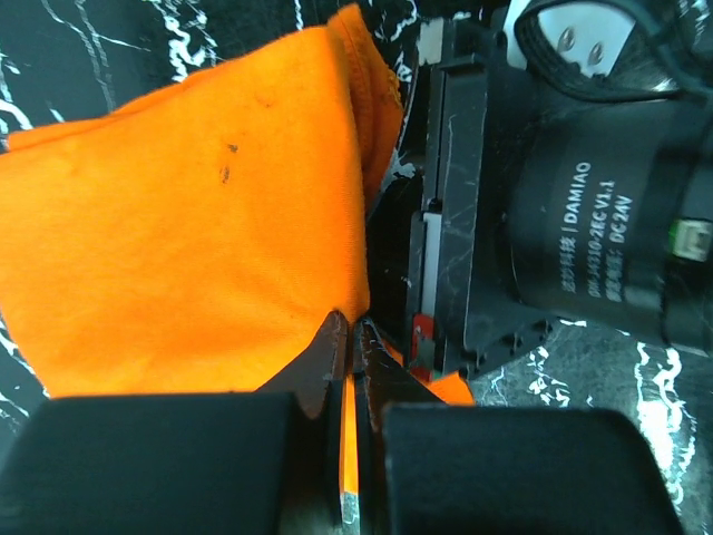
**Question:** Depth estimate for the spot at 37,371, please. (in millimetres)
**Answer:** 219 mm

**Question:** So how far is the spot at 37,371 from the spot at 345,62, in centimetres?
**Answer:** 21.4 cm

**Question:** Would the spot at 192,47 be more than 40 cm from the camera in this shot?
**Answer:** No

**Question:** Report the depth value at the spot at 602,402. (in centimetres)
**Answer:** 21.8 cm

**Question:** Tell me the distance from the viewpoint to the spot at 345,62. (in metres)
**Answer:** 0.145 m

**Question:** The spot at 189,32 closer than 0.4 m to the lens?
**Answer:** Yes

